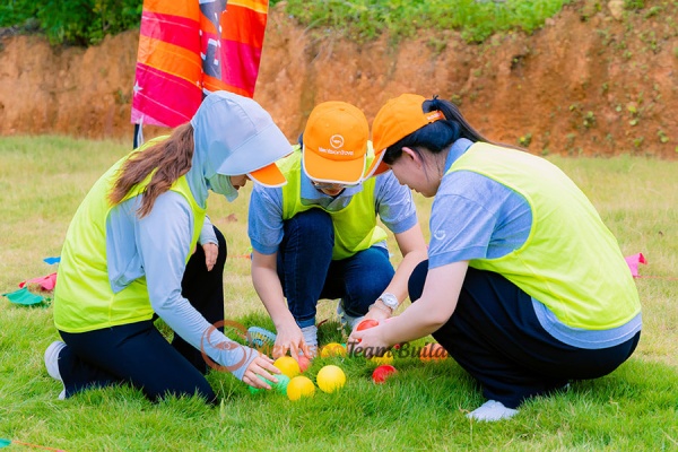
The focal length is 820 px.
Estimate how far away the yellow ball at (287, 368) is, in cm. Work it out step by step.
Edge pixels: (282, 356), (293, 377)
True span ≈ 10.7 cm
Apparent span = sqrt((293 - 282)^2 + (377 - 356)^2) = 24 px
Depth = focal length * true span / apparent span = 820 * 10.7 / 24 = 365.6 cm
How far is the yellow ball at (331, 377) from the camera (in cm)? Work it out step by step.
Edge pixels: (316, 379), (346, 379)
True span ≈ 12.9 cm
Apparent span = 346 - 316 = 30 px
Depth = focal length * true span / apparent span = 820 * 12.9 / 30 = 352.6 cm
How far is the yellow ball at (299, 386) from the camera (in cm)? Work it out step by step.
Edge pixels: (286, 388), (315, 388)
True span ≈ 12.0 cm
Apparent span = 315 - 286 = 29 px
Depth = focal length * true span / apparent span = 820 * 12.0 / 29 = 339.3 cm
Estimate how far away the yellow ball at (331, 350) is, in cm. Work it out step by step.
Edge pixels: (320, 351), (346, 350)
True span ≈ 12.7 cm
Apparent span = sqrt((346 - 320)^2 + (351 - 350)^2) = 26 px
Depth = focal length * true span / apparent span = 820 * 12.7 / 26 = 400.5 cm
